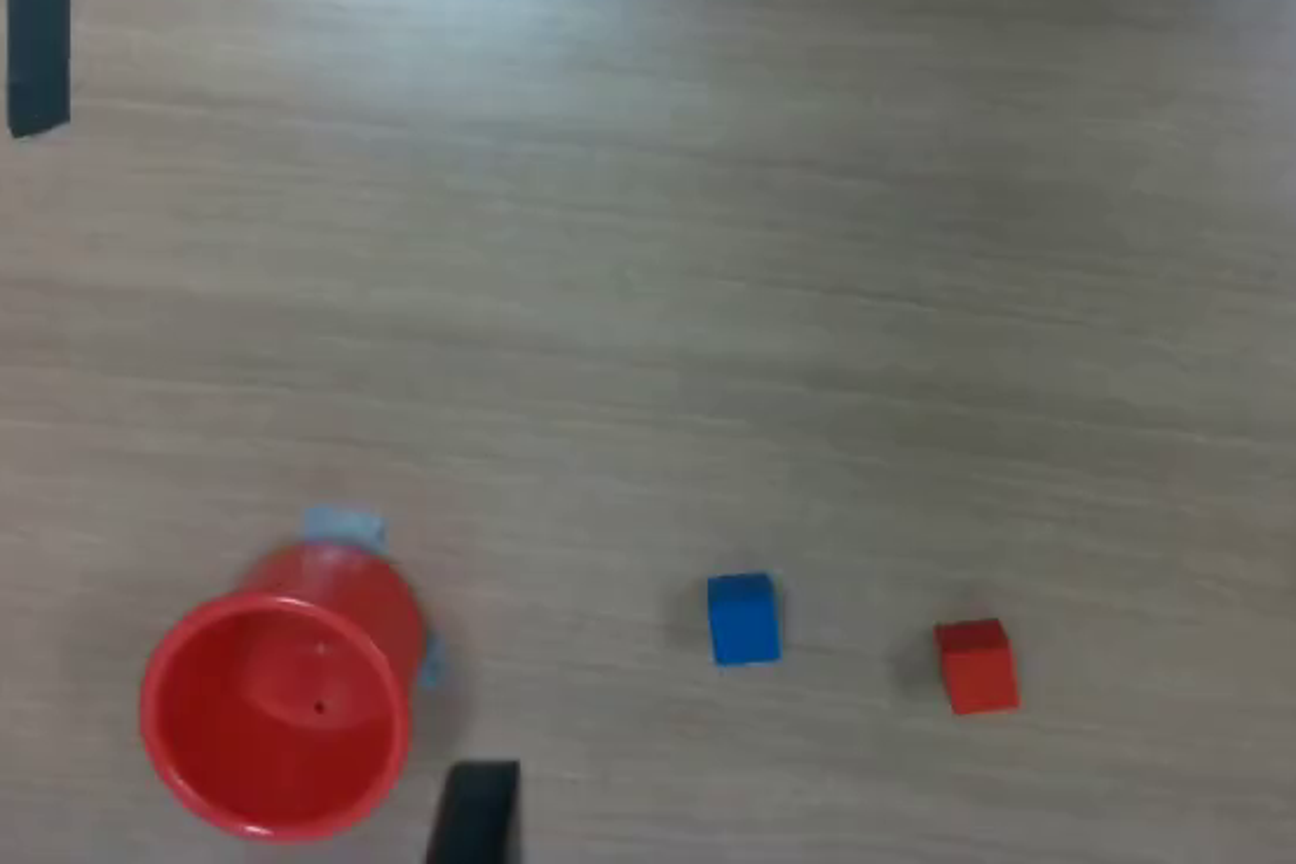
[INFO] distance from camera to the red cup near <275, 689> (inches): 23
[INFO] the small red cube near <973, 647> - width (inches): 1
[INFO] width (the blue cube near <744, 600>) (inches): 1
